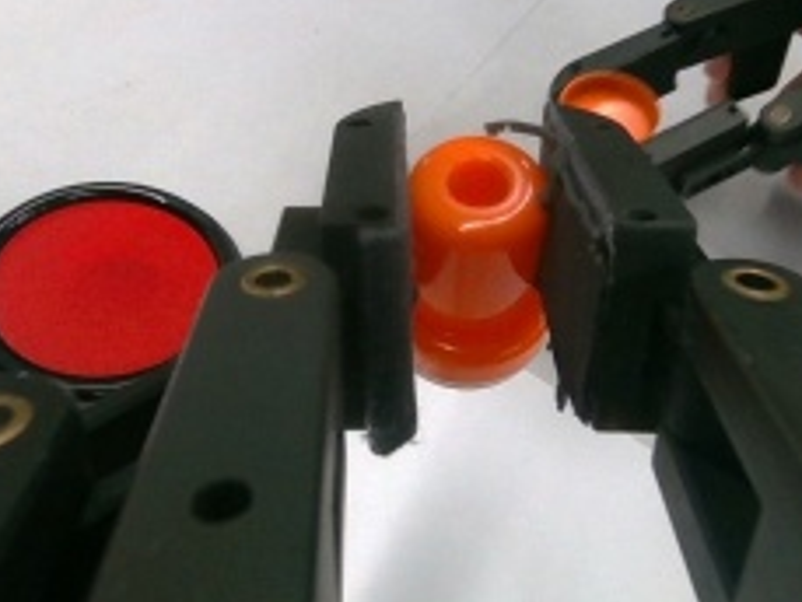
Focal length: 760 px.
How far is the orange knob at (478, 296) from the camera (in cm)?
10.9
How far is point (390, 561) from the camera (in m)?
0.175
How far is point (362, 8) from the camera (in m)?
0.322
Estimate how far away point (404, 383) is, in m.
0.085
